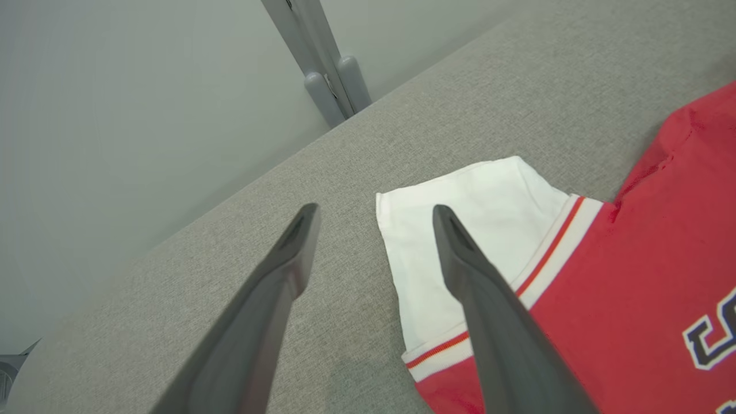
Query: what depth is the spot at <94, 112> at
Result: Estimated at 411 millimeters.
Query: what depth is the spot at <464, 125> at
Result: Estimated at 253 millimeters.
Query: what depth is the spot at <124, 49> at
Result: Estimated at 375 millimeters.
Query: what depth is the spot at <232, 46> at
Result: Estimated at 440 millimeters.
